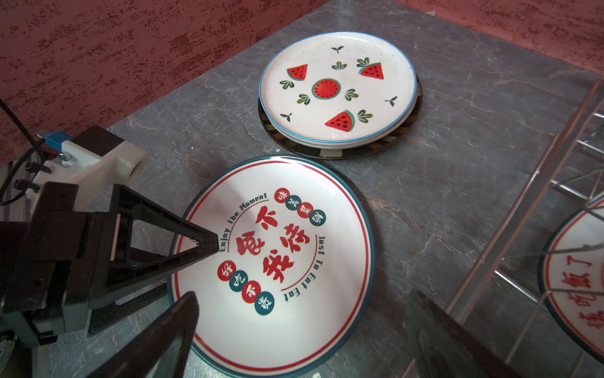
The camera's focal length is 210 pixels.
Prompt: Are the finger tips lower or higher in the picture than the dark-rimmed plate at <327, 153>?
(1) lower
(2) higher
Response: 1

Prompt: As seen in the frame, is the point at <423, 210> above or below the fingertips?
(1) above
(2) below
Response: 1

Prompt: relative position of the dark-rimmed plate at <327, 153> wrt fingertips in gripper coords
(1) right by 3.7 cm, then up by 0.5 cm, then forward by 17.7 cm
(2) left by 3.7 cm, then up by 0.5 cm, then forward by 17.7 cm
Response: 1

